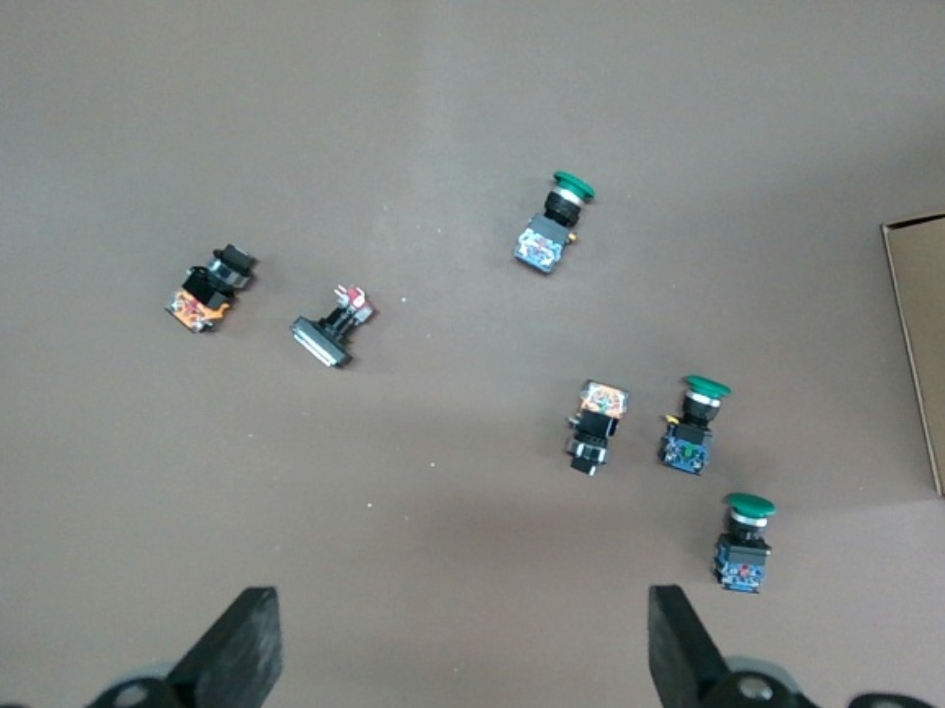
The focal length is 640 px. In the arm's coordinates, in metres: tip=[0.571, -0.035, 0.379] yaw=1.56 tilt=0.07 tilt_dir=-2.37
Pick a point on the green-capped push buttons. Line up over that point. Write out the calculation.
Green-capped push buttons: at (694, 427)
Going straight down, the gripper lands at: (512, 419)
Error right in the image ≈ 0.150 m
Error up in the image ≈ -0.004 m
Image right, in the arm's axes = (cos(yaw), sin(yaw)) = (cos(1.56), sin(1.56)) = (0.011, 1.000)
Image up, in the arm's axes = (-sin(yaw), cos(yaw)) = (-1.000, 0.011)
Move = error right * image right + error up * image up = 0.150 * (0.011, 1.000) + (-0.004) * (-1.000, 0.011) = (0.006, 0.150) m
Goal = tip + move = (0.571, -0.035) + (0.006, 0.150) = (0.577, 0.115) m
Distance to move = sqrt(0.006^2 + 0.150^2) = 0.150 m
Lined up before the move (within 0.02 m)? 0.150 >= 0.02, so no
